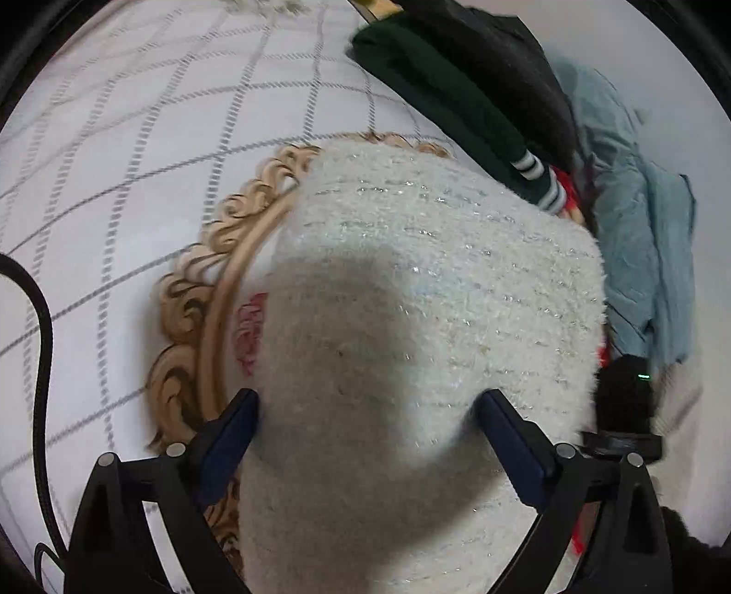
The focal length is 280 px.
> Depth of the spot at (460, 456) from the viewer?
9.9cm from the camera.
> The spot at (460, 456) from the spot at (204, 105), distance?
roughly 24.3cm
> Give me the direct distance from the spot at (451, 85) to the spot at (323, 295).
Around 26.1cm.
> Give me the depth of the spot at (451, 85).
It's about 21.5cm away.
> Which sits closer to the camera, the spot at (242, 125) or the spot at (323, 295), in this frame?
The spot at (323, 295) is the nearer one.
